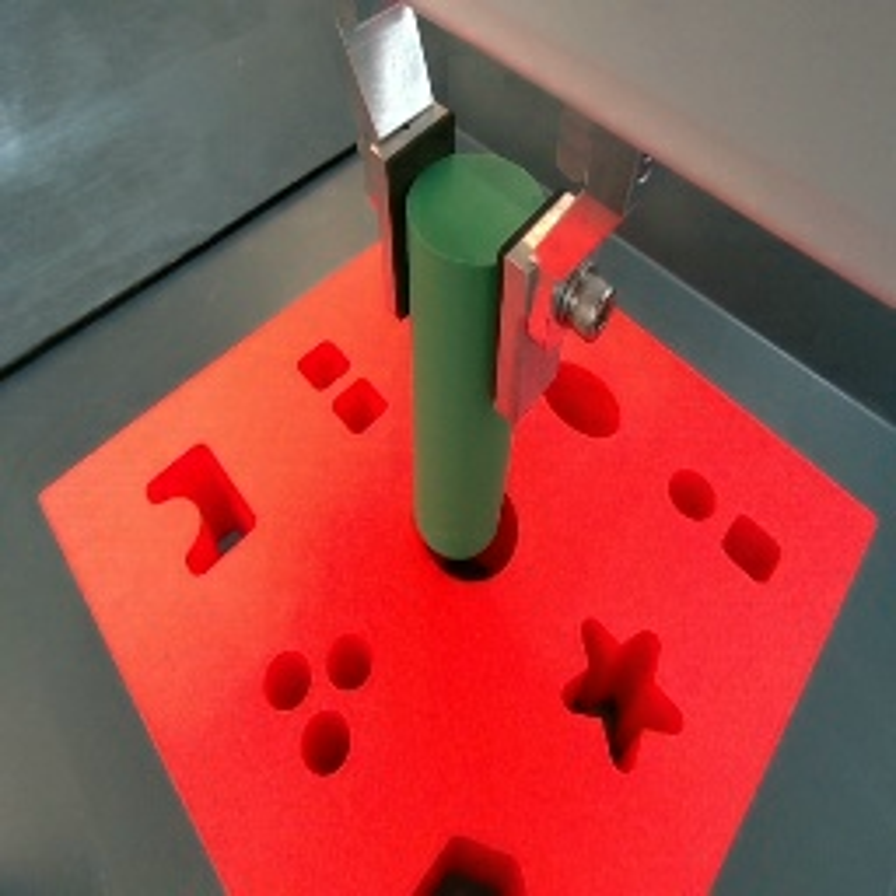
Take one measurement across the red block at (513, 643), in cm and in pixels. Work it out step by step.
Real size ≈ 24.8 cm
Endpoints: (98, 451), (768, 762)
Size in the image = sqrt((768 - 98)^2 + (762 - 451)^2) = 739 px
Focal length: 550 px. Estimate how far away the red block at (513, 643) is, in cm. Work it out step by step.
Distance = focal length * real size / size in the image = 550 * 24.8 / 739 = 18.5 cm
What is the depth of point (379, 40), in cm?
11.7
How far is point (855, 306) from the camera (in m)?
0.284
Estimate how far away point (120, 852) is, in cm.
19.2
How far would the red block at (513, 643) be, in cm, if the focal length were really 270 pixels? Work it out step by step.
Distance = focal length * real size / size in the image = 270 * 24.8 / 739 = 9.1 cm
